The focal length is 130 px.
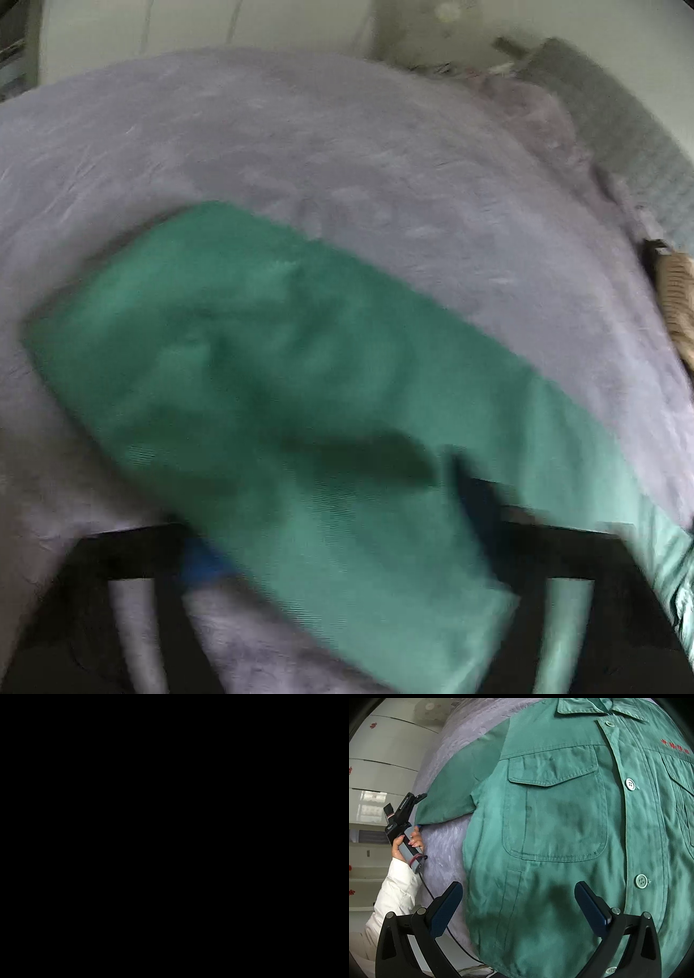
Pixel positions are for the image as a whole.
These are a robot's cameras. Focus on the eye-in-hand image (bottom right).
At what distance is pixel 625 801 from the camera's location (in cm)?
10.5

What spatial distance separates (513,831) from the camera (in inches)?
7.29

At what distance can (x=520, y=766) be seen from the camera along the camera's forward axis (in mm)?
182

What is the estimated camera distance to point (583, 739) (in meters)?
0.13

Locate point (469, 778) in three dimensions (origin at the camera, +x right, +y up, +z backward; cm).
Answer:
(-10.8, 13.6, -24.6)

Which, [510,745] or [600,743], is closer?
[600,743]

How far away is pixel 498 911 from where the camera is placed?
180 mm

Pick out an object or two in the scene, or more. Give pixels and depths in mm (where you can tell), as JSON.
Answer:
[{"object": "green work shirt", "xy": [565, 827], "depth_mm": 146}, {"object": "white sleeve", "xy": [396, 891]}, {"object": "lavender bedspread", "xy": [444, 844], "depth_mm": 306}]

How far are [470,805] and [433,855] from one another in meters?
0.23

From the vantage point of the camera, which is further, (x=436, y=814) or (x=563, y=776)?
(x=436, y=814)

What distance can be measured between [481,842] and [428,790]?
368 mm

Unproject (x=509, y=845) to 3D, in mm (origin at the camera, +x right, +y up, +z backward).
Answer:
(-16, -4, -186)

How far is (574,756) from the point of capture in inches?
5.41

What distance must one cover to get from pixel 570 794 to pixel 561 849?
0.07 meters

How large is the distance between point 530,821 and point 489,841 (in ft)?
0.22

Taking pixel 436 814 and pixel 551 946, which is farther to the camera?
pixel 436 814

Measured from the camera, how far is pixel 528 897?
15.6 centimetres

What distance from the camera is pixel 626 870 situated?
0.10 m
